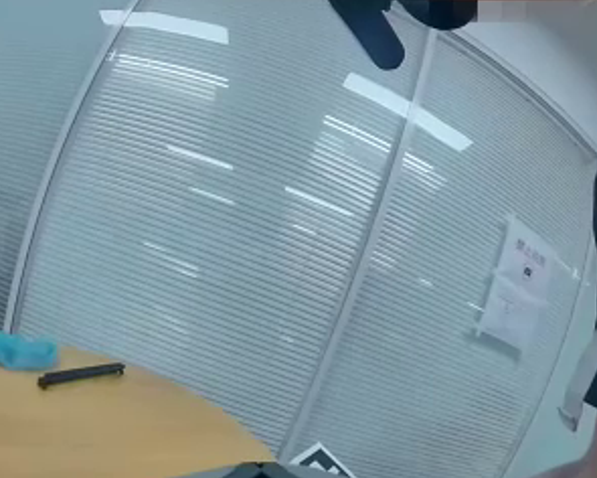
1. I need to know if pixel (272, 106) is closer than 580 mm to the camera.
no
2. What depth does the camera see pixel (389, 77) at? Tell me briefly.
The range from the camera to pixel (389, 77) is 1118 mm.
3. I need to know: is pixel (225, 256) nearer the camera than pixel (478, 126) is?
yes
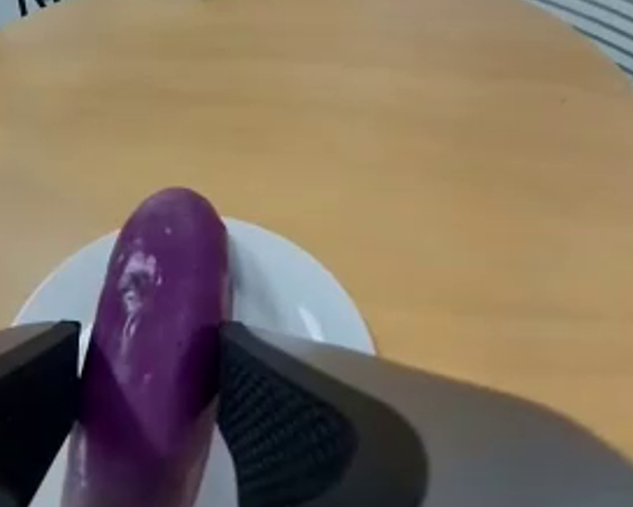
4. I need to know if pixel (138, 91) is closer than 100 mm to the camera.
no
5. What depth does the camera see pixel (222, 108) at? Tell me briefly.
The range from the camera to pixel (222, 108) is 246 mm.
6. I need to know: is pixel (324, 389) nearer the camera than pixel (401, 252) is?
yes
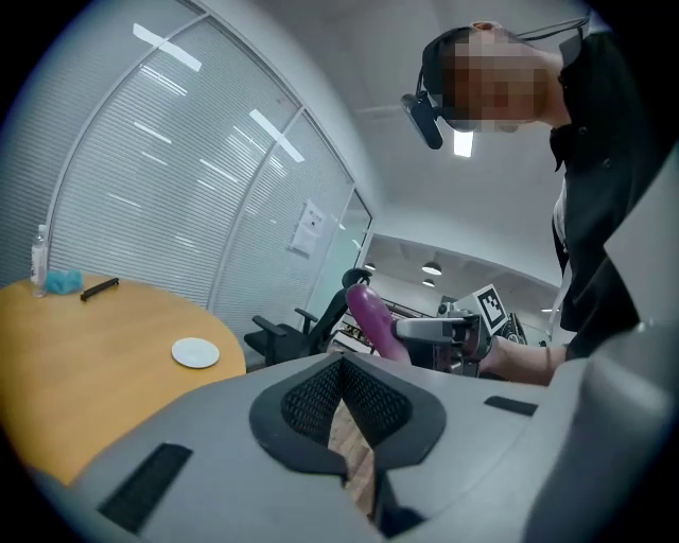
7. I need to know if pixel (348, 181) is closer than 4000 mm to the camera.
yes
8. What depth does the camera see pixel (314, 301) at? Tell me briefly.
The range from the camera to pixel (314, 301) is 2033 mm.
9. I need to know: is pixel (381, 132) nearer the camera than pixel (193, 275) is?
no
